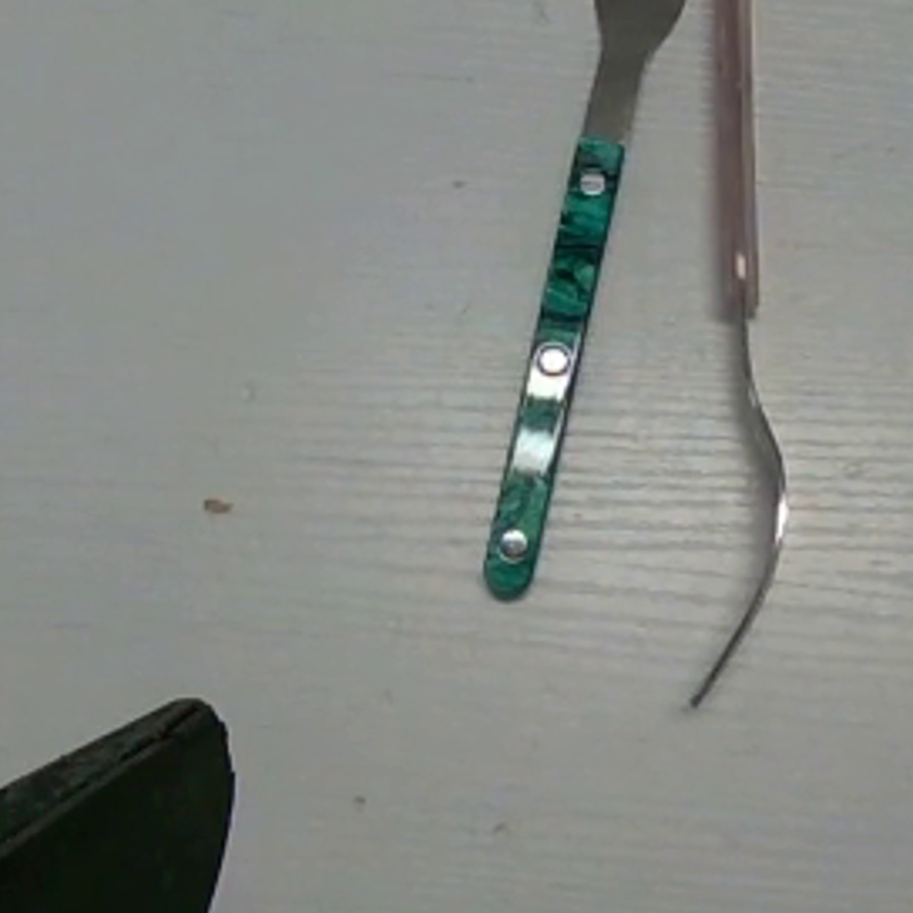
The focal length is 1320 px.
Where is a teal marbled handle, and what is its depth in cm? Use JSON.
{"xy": [599, 169], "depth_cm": 32.6}
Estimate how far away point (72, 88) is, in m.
0.334
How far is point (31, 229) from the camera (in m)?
0.329
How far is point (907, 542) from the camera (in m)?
0.326
